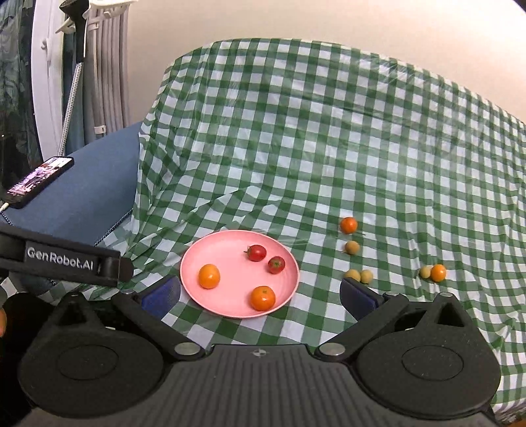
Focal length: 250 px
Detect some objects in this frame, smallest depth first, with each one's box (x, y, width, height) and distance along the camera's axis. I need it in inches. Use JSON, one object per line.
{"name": "blue sofa", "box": [0, 123, 141, 172], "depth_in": 13.5}
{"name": "orange fruit", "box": [250, 286, 25, 25], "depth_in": 13.6}
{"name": "orange fruit", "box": [198, 264, 22, 25], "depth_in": 14.6}
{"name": "red tomato", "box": [268, 256, 17, 18], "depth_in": 16.1}
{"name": "small brown ball", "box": [360, 270, 13, 14], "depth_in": 16.2}
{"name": "small brown ball", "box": [344, 269, 17, 12], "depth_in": 16.2}
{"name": "orange fruit", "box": [430, 264, 17, 18], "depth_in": 16.2}
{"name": "small brown ball", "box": [419, 266, 12, 14], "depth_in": 17.0}
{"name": "red tomato", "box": [245, 245, 22, 17], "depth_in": 17.2}
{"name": "pink plate", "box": [180, 230, 119, 88], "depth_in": 17.9}
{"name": "small brown ball", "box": [345, 241, 15, 14], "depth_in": 18.8}
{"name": "orange fruit", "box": [340, 217, 18, 17], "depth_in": 20.6}
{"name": "green checkered cloth", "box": [105, 39, 421, 379], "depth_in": 24.7}
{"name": "gray curtain", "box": [83, 10, 46, 133], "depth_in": 31.4}

